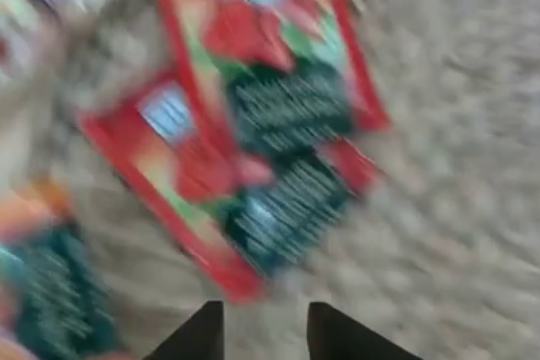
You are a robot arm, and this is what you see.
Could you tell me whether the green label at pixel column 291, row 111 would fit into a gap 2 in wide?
yes
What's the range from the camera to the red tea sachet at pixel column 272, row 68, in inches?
Estimated at 5.5 in.
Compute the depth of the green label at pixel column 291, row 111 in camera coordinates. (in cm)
It's 14.0 cm away.
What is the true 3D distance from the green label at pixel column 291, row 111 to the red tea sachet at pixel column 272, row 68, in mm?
Around 15 mm, point to point.
